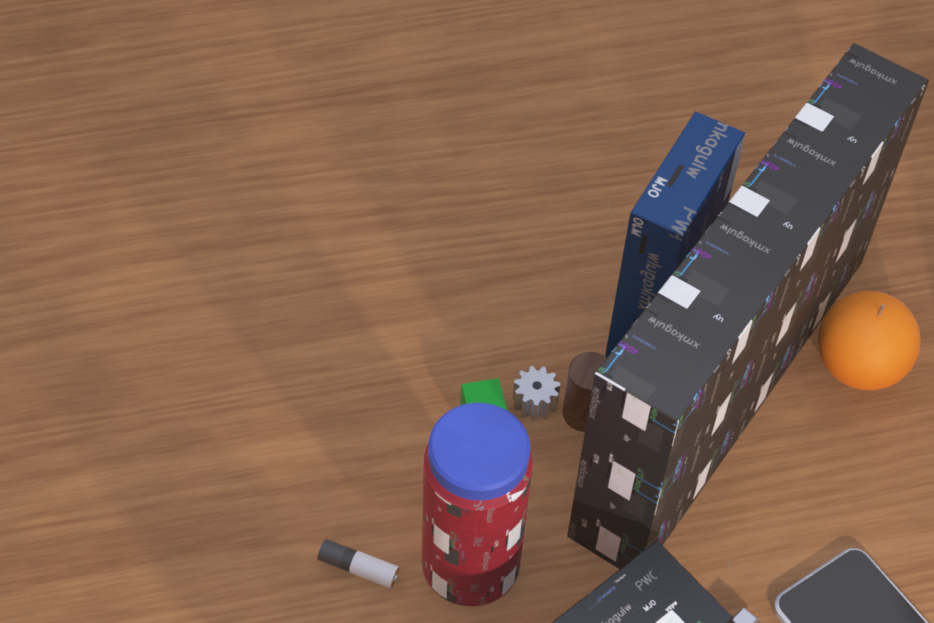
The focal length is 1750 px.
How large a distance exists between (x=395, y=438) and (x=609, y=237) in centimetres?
22.4

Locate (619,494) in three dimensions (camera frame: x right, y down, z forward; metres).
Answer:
(0.090, 0.108, 1.028)

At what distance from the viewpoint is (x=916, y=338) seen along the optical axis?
1144mm

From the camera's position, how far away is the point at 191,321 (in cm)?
119.2

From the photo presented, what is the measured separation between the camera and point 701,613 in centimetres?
99.5

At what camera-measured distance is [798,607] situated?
1076 millimetres

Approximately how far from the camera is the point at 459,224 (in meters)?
1.246

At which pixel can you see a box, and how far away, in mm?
(739,308), 975 mm

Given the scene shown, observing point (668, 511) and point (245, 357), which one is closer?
point (668, 511)

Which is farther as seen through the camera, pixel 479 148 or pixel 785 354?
pixel 479 148

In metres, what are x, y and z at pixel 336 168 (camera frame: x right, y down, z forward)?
(-0.095, -0.104, 1.272)

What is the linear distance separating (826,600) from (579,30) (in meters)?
0.503

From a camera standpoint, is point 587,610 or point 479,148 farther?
point 479,148

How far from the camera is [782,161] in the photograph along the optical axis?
1.036 m

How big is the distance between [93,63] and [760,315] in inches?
23.33

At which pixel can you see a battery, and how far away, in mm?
(358, 563), 1077 mm

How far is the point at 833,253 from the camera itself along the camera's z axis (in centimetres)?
110.1

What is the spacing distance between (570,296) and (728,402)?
0.201 metres

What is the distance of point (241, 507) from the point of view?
43.79 inches
